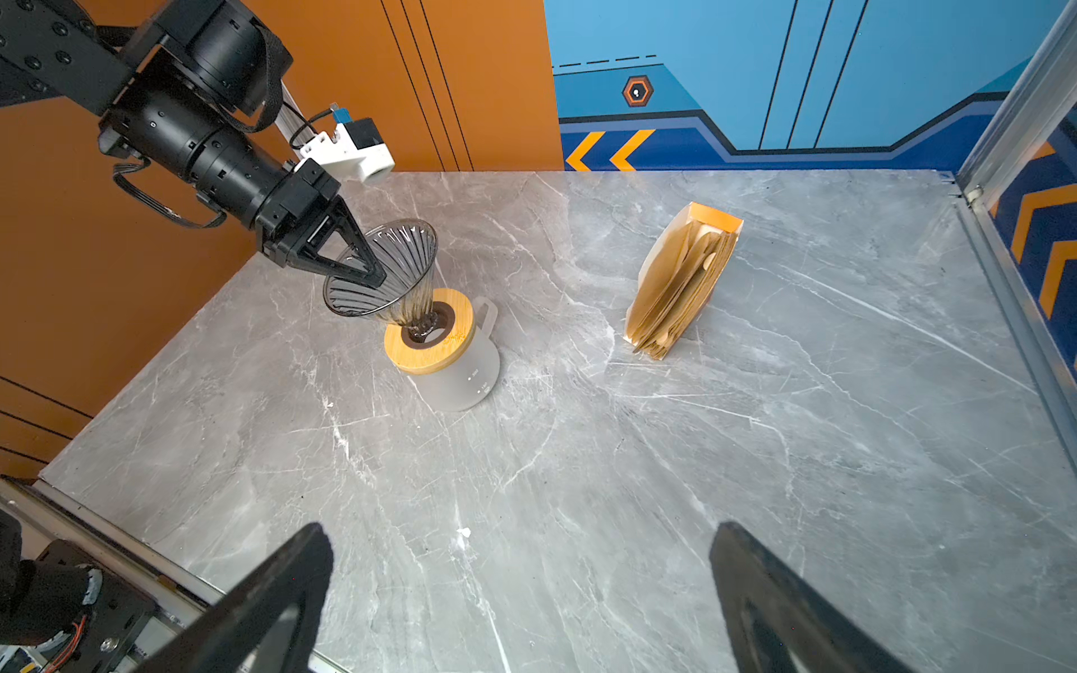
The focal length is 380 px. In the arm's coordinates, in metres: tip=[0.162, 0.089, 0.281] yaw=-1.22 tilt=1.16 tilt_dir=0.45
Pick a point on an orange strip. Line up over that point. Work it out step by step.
Orange strip: at (714, 218)
Spot straight below the gripper: (597, 619)
Offset right in the picture: about 0.165 m
Offset up in the picture: about 0.303 m
Picture right, in the arm's axes = (cos(yaw), sin(yaw)) = (cos(-1.22), sin(-1.22)) = (0.344, -0.939)
Picture up, in the arm's axes = (-sin(yaw), cos(yaw)) = (0.939, 0.344)
Move = offset right * picture right + offset up * picture up = 0.165 * (0.344, -0.939) + 0.303 * (0.939, 0.344) = (0.341, -0.051) m
New position = tip + move = (0.162, 0.089) + (0.341, -0.051) = (0.503, 0.038) m
Length of the move = sqrt(0.341^2 + (-0.051)^2) = 0.345 m
Lined up to begin with (within 0.02 m)? 0.345 >= 0.02, so no
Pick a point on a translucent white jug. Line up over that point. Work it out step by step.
Translucent white jug: at (460, 384)
Spot straight below the gripper: (597, 619)
Offset right in the picture: about -0.117 m
Offset up in the picture: about 0.191 m
Picture right, in the arm's axes = (cos(yaw), sin(yaw)) = (cos(-1.22), sin(-1.22)) = (0.344, -0.939)
Picture up, in the arm's axes = (-sin(yaw), cos(yaw)) = (0.939, 0.344)
Move = offset right * picture right + offset up * picture up = -0.117 * (0.344, -0.939) + 0.191 * (0.939, 0.344) = (0.139, 0.176) m
New position = tip + move = (0.162, 0.089) + (0.139, 0.176) = (0.301, 0.265) m
Length of the move = sqrt(0.139^2 + 0.176^2) = 0.224 m
Lined up to begin with (within 0.02 m)? 0.224 >= 0.02, so no
